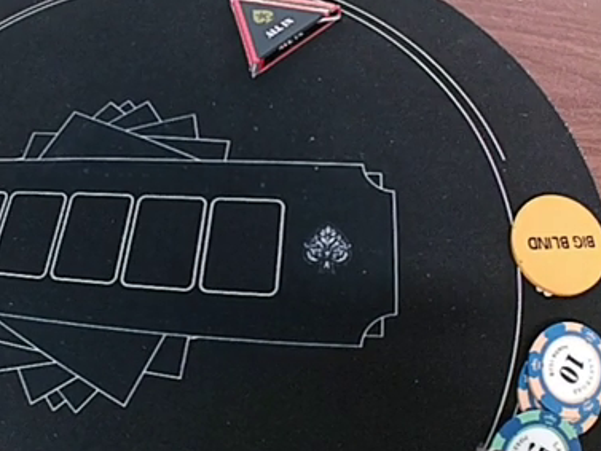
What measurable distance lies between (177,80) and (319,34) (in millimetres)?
84

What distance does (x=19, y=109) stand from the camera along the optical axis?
27.6 cm

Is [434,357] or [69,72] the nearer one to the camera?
[434,357]

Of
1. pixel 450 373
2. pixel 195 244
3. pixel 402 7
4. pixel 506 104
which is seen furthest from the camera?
pixel 402 7

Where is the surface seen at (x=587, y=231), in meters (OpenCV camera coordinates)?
(0.134, 0.004, 0.229)

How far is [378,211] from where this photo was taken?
0.240m

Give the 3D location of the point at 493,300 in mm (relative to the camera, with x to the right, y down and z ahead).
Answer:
(82, 32, 219)

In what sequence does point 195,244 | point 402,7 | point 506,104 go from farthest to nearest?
point 402,7 > point 506,104 > point 195,244

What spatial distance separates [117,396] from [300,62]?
19.2 cm

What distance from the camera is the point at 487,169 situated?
25.0cm

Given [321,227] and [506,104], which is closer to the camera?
[321,227]

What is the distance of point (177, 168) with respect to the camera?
253mm

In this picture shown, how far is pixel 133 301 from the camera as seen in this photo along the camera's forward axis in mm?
221

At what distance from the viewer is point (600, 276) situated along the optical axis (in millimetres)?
218

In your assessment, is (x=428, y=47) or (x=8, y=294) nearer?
(x=8, y=294)

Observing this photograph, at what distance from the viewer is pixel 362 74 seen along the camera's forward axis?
0.279 metres

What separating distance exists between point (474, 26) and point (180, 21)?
6.93 inches

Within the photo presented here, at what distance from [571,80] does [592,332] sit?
151 mm

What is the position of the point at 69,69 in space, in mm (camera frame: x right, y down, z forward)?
(-135, -92, 288)

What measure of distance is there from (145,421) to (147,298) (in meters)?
0.053

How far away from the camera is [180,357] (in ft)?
0.690

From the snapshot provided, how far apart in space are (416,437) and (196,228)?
0.423ft

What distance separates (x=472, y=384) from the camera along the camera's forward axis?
203 mm
